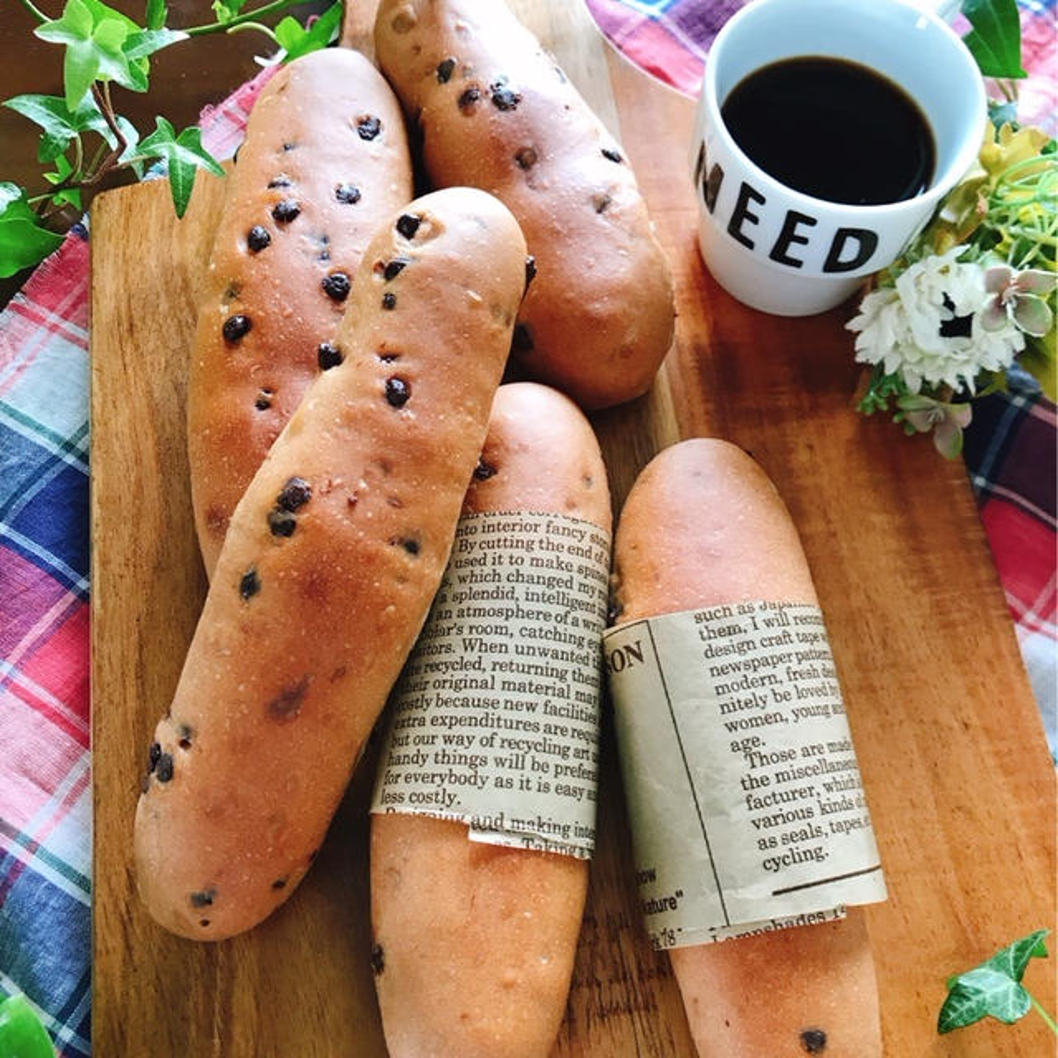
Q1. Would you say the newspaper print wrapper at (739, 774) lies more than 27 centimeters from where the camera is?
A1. Yep

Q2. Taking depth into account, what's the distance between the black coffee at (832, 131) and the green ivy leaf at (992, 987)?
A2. 25.5 centimeters

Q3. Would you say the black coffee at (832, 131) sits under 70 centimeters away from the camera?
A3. Yep

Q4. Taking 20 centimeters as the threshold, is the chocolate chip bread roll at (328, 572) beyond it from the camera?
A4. Yep

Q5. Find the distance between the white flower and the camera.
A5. 51.0 centimeters

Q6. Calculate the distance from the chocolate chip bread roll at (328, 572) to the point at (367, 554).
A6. 1.1 centimeters

